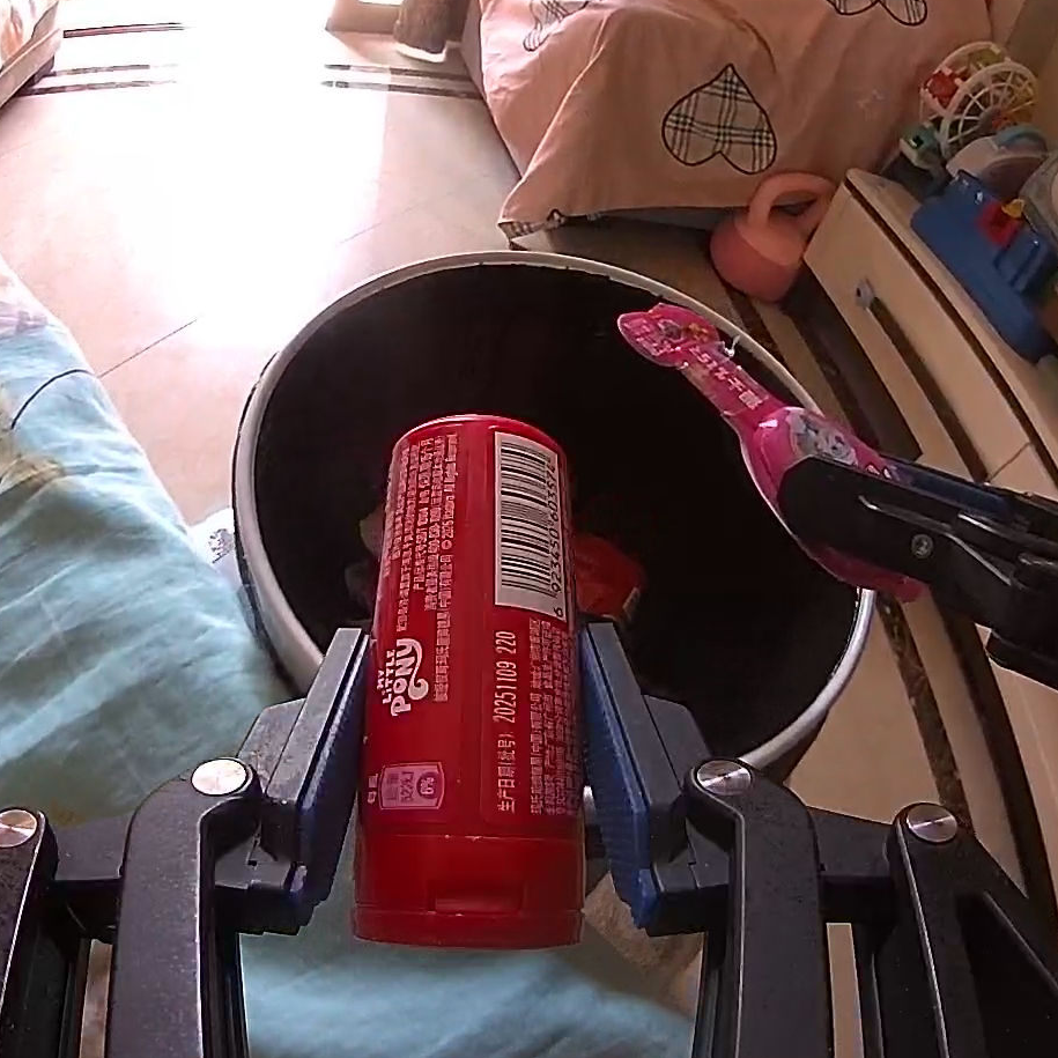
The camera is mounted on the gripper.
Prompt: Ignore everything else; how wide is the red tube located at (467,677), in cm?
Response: 3.1

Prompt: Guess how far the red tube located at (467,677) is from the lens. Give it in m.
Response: 0.099

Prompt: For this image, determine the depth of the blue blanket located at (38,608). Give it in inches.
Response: 6.6

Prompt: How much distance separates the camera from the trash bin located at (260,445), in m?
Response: 0.196

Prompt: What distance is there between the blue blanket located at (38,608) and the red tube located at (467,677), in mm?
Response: 137

